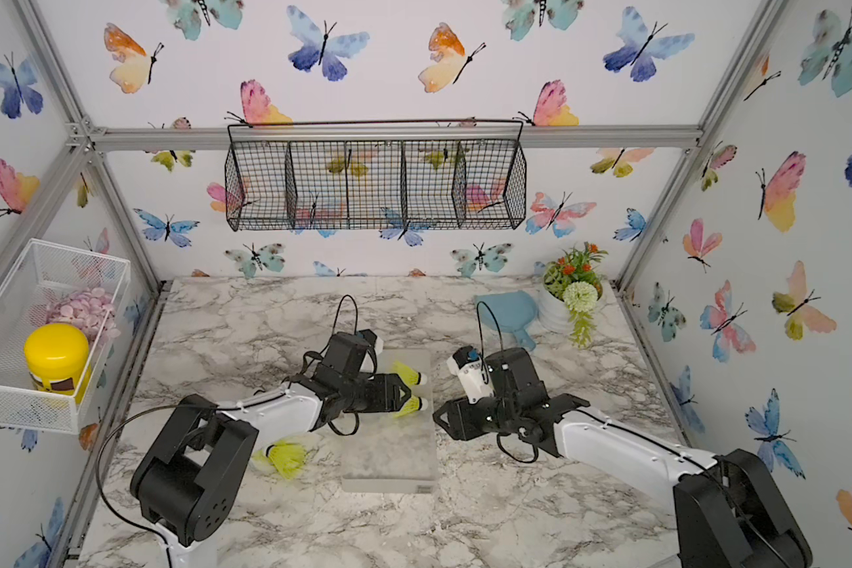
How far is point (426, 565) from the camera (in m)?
0.83
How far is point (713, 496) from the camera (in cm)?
45.0
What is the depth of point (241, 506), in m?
0.89
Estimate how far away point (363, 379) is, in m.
0.84
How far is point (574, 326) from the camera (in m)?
1.03
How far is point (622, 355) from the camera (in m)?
1.10
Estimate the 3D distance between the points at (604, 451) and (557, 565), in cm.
36.1
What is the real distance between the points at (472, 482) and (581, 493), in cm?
19.6
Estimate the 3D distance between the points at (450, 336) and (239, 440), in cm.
71.5
